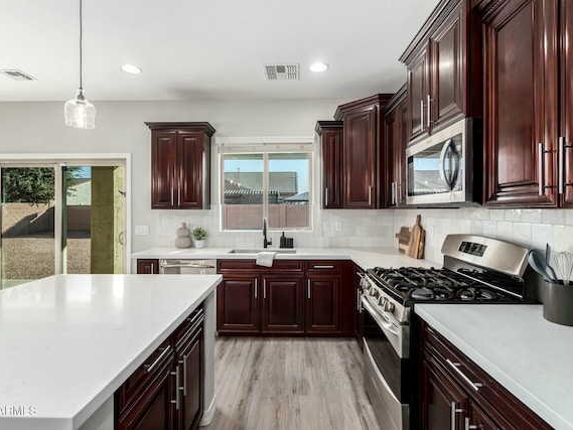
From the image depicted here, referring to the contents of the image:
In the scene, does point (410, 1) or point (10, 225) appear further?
point (10, 225)

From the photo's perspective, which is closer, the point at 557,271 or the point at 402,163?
the point at 557,271

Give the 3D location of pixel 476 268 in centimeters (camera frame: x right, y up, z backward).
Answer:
(121, -34, -208)

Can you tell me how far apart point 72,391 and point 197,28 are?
2.52 metres

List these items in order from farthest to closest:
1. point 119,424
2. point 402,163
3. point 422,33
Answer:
point 402,163 → point 422,33 → point 119,424

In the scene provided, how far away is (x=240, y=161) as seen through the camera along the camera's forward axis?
13.7 ft

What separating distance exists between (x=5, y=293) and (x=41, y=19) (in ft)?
6.51

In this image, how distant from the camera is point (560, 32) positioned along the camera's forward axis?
3.69 feet

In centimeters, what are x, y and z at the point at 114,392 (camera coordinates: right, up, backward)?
(-48, -49, -92)

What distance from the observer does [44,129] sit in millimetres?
4156

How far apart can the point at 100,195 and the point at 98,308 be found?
3.24 meters

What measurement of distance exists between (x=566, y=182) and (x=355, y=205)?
248 cm

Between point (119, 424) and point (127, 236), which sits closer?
point (119, 424)

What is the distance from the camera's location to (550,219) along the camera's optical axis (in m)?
1.60

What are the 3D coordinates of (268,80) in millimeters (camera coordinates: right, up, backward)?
(-188, 1412, -3431)

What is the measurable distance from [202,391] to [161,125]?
288 centimetres

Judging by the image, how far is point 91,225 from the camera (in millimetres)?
4216

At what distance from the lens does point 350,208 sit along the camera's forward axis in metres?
3.66

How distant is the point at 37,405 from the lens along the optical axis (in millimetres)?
735

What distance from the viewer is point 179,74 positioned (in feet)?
10.9

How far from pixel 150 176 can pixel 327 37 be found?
105 inches

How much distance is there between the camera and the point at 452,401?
4.15 feet

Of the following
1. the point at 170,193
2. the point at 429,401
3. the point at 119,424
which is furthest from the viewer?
the point at 170,193
